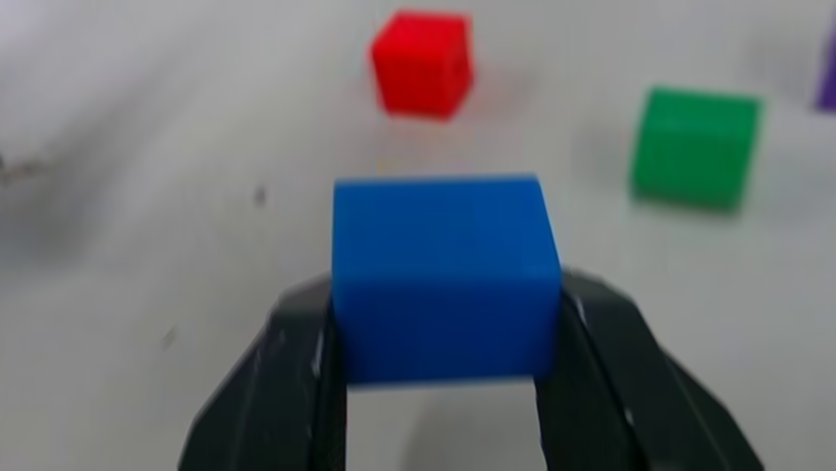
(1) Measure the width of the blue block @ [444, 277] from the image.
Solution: 3.0 cm
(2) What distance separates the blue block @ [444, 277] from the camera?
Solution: 7.6 cm
